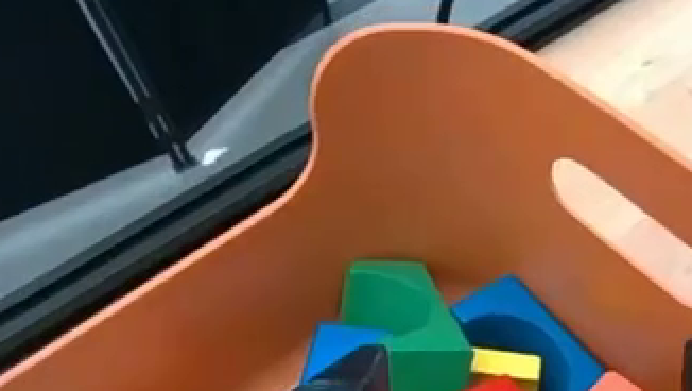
Looking through the camera, the spot at pixel (586, 73) is about 0.35 m away.
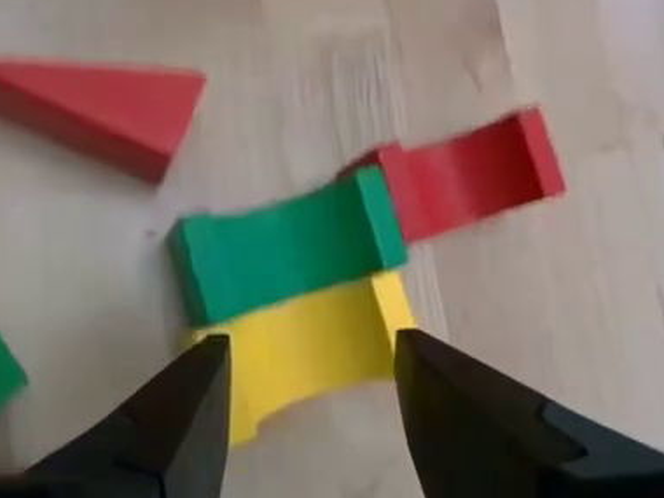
Looking through the camera, the spot at pixel (591, 222) is about 0.23 m away.
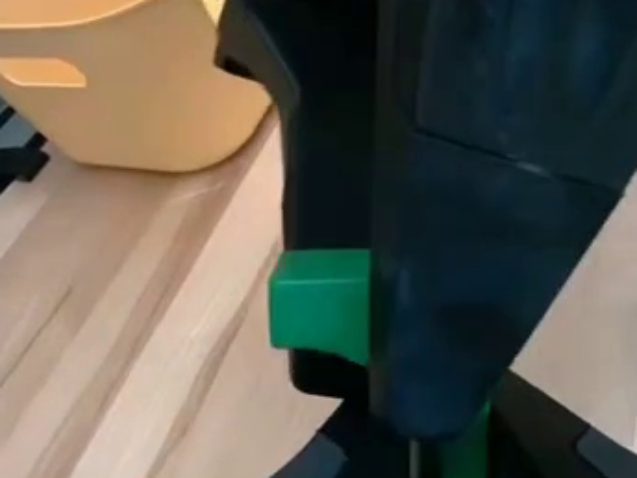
Looking through the camera, the spot at pixel (215, 436) is about 0.27 m away.
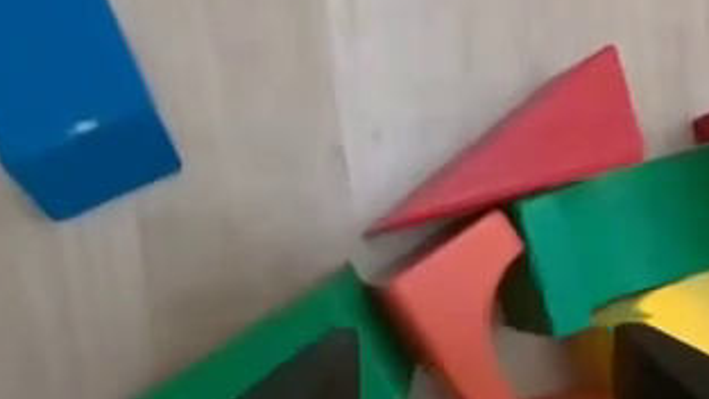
Looking through the camera, the spot at pixel (60, 332) is about 0.16 m away.
